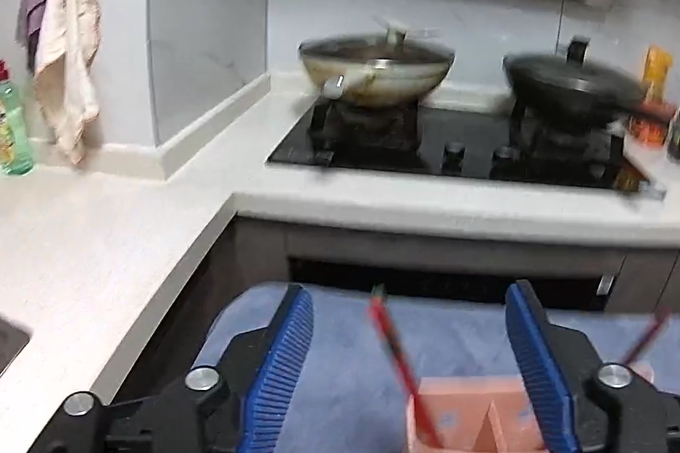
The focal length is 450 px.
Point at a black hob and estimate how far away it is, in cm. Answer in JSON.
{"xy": [415, 140], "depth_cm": 90.2}
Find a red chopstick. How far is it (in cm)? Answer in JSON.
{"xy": [383, 319], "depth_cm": 24.0}
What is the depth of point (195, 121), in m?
0.789
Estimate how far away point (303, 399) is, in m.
0.404
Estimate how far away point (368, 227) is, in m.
0.694
